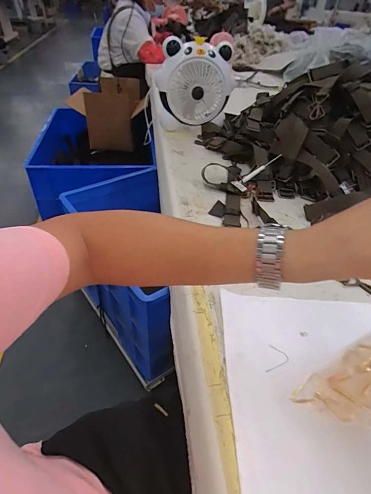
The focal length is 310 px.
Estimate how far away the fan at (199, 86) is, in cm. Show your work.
Edges: (197, 38), (197, 126)
Real size ≈ 28.6 cm
Size in the image = 126 - 38 = 88 px
Distance from the camera = focal length × real size / size in the image = 310 × 28.6 / 88 = 100.8 cm
